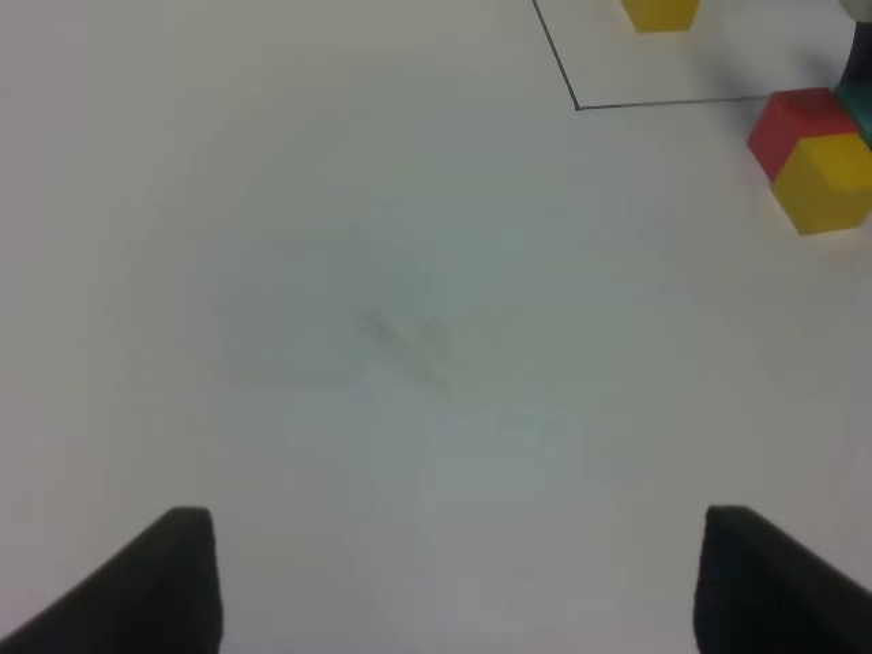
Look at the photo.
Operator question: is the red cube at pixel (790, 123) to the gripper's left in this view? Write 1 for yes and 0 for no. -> 0
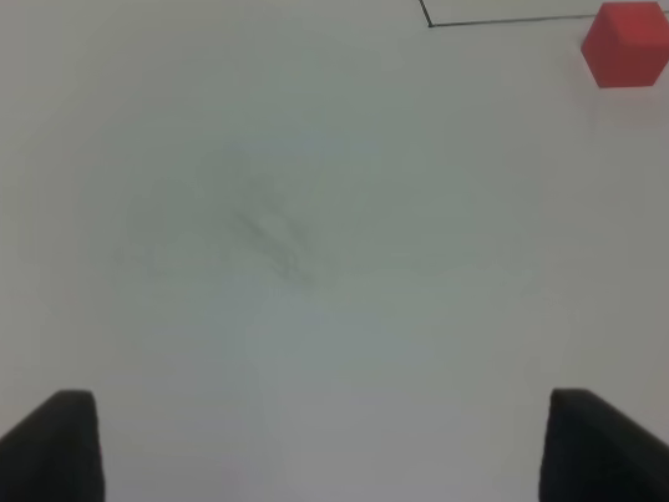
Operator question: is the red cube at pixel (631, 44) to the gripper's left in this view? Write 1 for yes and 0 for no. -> 0
